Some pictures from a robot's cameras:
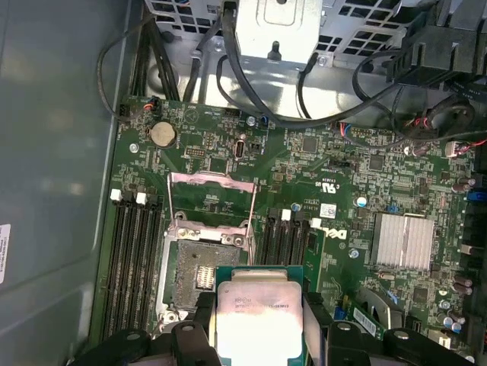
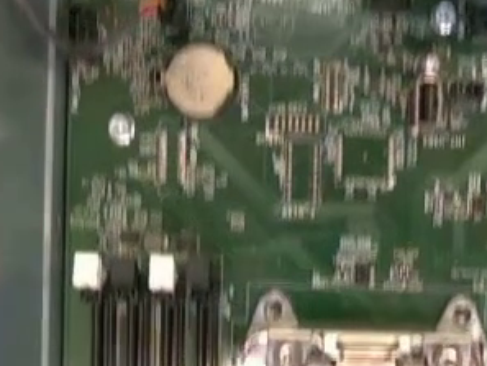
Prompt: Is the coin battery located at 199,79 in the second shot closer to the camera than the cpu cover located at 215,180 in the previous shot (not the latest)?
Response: Yes

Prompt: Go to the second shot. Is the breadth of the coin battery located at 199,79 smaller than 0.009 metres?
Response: No

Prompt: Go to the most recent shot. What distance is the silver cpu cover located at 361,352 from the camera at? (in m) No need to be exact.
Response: 0.19 metres

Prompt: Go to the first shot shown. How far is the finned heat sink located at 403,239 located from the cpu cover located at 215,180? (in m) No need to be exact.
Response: 0.16 metres

